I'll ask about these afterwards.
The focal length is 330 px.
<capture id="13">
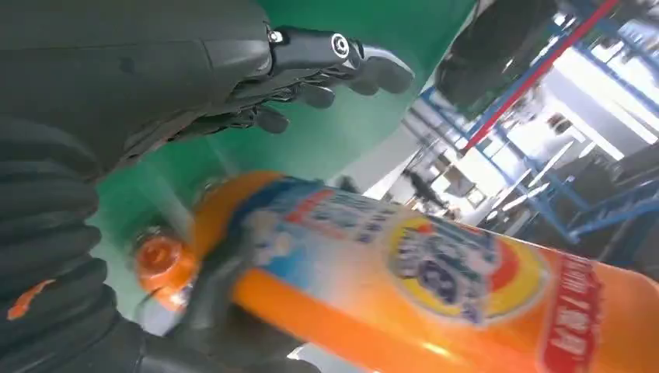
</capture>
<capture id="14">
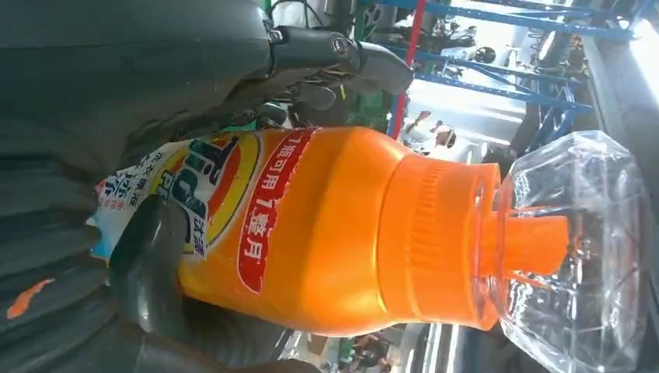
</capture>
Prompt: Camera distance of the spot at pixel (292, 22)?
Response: roughly 71.5 cm

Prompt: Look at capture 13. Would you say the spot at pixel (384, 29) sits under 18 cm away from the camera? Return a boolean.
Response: false

